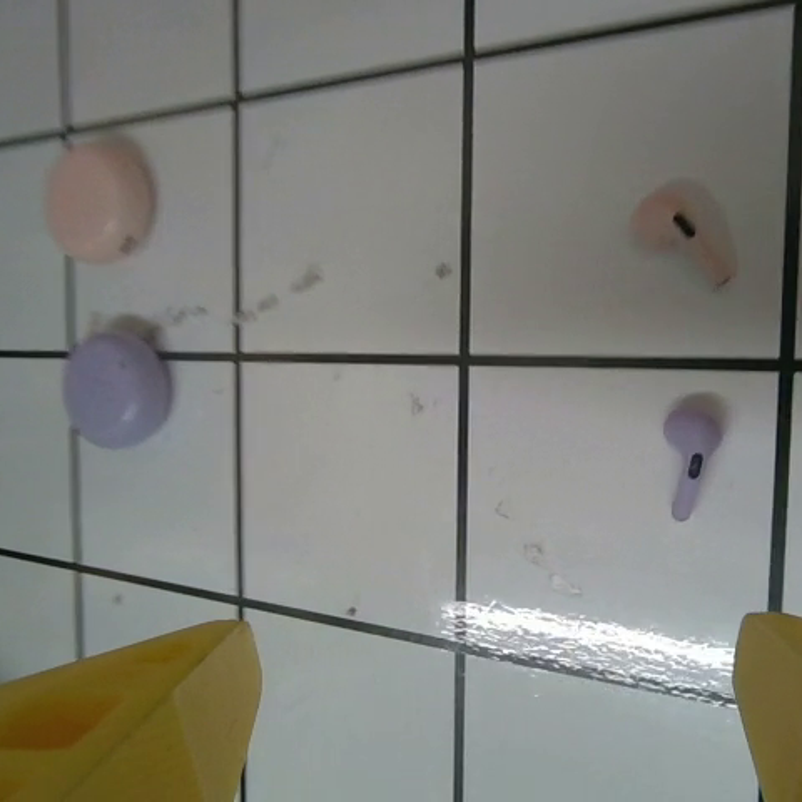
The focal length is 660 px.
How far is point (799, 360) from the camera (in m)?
0.183
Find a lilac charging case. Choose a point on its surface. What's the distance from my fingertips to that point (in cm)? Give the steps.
Where the fingertips would meet: pixel (495, 651), depth ≈ 9.3 cm
Lilac charging case: pixel (116, 388), depth ≈ 26.7 cm
Forward = object depth − fingertip depth = 26.7 − 9.3 = 17.4 cm
Right of the fingertips ≈ -15.1 cm
Down from the fingertips ≈ -4.2 cm
Total distance = √(forward² + right² + down²) = √(17.4² + (-15.1)² + (-4.2)²) = 23.4 cm
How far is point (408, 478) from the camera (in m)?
0.235
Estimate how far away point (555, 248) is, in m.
0.209
